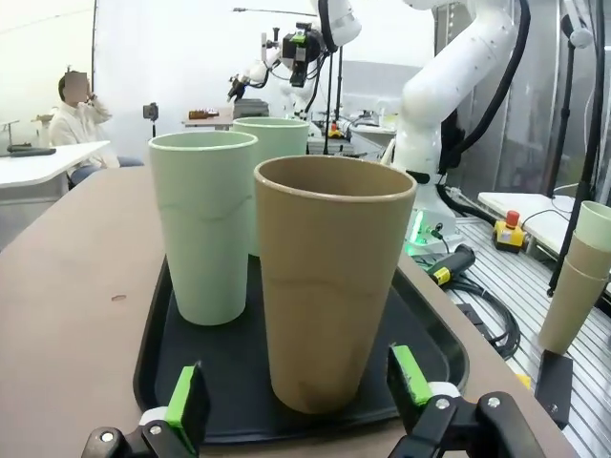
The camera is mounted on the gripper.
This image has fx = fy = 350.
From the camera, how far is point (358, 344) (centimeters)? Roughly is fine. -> 18 cm.
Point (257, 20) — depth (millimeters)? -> 2631 mm.
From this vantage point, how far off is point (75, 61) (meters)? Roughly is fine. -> 2.52 m.
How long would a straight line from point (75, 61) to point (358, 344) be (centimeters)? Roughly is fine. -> 363 cm.
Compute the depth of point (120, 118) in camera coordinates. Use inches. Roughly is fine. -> 105 in.
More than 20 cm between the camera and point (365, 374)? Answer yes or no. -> Yes.
